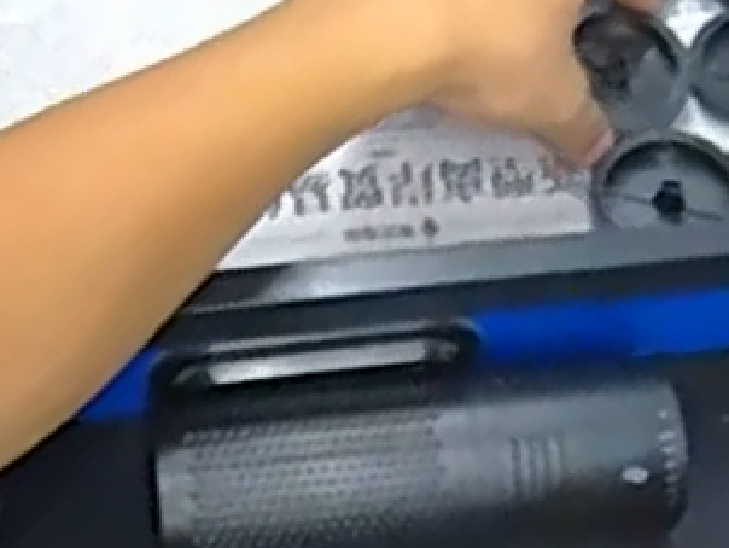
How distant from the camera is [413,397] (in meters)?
0.511

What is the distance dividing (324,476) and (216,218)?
0.092 metres

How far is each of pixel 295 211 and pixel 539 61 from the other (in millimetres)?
109

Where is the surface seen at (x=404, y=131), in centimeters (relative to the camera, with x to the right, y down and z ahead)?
(1.4, -5.1, 57.5)

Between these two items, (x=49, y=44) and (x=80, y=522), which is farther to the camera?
(x=49, y=44)

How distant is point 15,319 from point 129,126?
0.206 ft

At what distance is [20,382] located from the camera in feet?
1.384

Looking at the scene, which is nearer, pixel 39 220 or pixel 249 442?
pixel 39 220

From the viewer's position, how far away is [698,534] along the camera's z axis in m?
0.547

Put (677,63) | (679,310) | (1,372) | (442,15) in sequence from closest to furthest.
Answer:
(1,372) → (442,15) → (679,310) → (677,63)

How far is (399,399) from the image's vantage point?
0.509 m

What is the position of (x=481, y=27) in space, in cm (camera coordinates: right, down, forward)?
(3.5, -7.4, 48.2)

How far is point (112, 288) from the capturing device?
43.5 centimetres

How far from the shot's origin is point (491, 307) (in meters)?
0.516

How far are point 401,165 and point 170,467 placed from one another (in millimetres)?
142

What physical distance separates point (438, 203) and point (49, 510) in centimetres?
16.9

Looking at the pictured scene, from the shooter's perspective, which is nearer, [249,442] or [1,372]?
[1,372]

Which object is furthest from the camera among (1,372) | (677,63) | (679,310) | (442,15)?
(677,63)

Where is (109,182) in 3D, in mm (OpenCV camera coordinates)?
(-70, -25, 435)

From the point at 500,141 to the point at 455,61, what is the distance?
0.340ft

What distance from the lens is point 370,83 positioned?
1.515 feet

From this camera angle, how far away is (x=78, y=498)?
0.524 meters

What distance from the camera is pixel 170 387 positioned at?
0.525 meters
